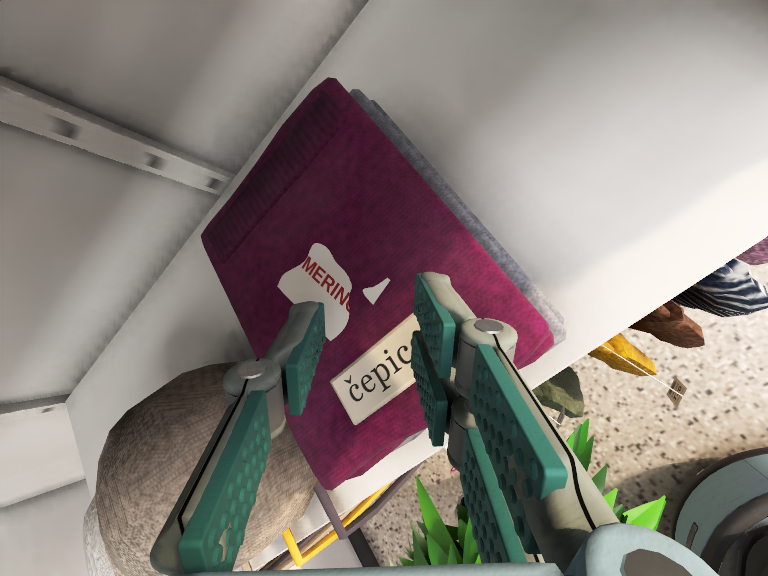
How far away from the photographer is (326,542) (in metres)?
0.289

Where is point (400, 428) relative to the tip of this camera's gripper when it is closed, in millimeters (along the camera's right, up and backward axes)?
(14, -51, -46)

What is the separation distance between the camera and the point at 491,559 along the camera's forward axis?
0.230 feet

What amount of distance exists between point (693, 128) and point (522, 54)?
0.109 metres

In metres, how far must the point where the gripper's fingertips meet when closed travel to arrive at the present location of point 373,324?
0.054

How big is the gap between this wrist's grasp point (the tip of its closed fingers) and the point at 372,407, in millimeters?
65

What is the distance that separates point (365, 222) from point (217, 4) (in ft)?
0.675

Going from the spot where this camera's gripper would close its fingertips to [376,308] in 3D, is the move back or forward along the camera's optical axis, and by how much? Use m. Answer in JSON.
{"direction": "forward", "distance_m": 0.054}

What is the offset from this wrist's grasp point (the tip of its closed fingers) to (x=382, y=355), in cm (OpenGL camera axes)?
(0.5, -1.5, -4.9)

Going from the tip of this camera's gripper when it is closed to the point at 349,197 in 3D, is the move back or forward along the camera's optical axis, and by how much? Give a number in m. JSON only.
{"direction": "forward", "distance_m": 0.067}

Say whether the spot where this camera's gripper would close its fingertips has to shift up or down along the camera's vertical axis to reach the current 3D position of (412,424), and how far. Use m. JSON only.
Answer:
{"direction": "down", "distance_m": 0.048}

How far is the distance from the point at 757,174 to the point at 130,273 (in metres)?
0.525

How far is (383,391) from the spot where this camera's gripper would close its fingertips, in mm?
58

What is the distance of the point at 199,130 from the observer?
306 mm

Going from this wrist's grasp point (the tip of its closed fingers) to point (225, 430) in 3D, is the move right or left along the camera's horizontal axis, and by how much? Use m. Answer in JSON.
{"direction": "left", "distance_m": 0.028}

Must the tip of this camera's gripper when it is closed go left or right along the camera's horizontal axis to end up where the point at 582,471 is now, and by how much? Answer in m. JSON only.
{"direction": "right", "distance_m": 0.036}

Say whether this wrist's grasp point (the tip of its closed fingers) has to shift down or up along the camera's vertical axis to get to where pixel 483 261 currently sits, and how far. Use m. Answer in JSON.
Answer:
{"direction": "up", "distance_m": 0.033}

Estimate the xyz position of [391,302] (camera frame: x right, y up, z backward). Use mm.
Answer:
(4, -8, -179)

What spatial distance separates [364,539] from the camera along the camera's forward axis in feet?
3.914

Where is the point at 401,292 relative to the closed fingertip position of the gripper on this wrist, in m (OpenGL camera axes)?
(0.015, 0.018, -0.048)
